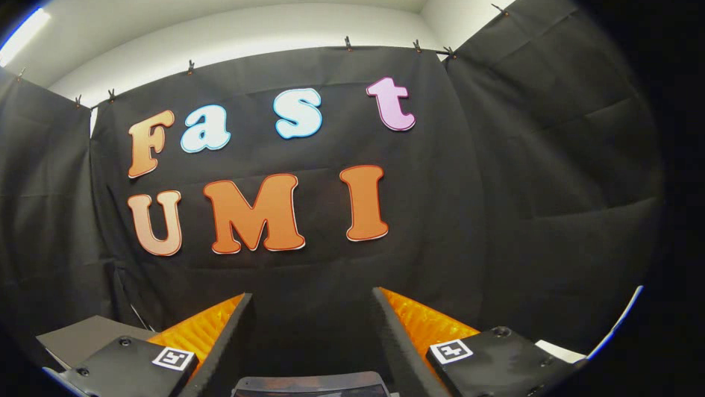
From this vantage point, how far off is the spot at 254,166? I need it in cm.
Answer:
That's 87.1 cm.
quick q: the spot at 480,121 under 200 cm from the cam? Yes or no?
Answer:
yes
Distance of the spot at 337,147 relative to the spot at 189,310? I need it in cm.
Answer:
Around 106.3 cm, point to point.
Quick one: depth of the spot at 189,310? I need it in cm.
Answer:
That's 78.3 cm.
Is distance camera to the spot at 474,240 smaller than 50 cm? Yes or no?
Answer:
no
